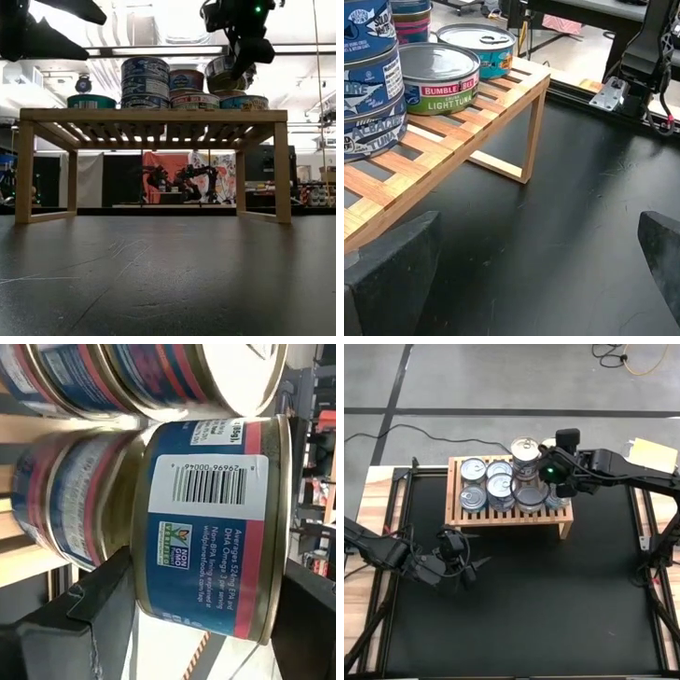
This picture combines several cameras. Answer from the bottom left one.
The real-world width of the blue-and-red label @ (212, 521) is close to 1.5 inches.
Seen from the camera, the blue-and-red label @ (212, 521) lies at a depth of 3.4 inches.
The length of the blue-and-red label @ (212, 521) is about 2.7 inches.
